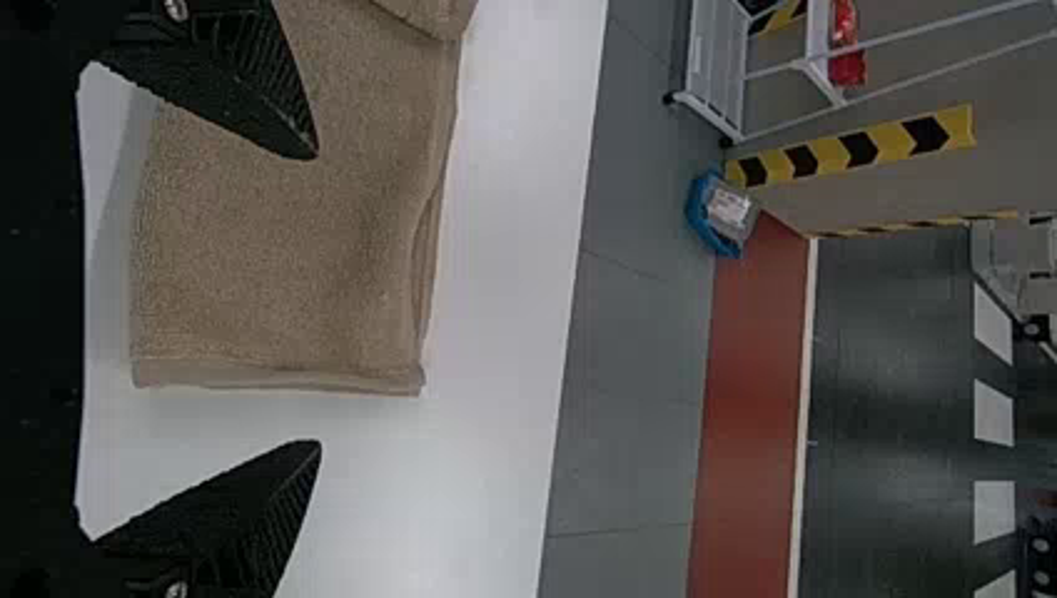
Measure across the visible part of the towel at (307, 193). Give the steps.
Real span ≈ 16.6 cm
Endpoints: (146, 171), (440, 211)
Apparent span = √((440 − 146)² + (211 − 171)²) = 297 px
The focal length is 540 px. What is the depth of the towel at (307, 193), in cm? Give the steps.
Distance = focal length × real span / apparent span = 540 × 16.6 / 297 = 30.2 cm
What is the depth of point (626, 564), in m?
1.693
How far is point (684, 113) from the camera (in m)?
2.018
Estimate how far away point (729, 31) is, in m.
2.098
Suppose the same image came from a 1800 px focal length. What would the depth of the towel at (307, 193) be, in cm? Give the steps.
Distance = focal length × real span / apparent span = 1800 × 16.6 / 297 = 100.6 cm
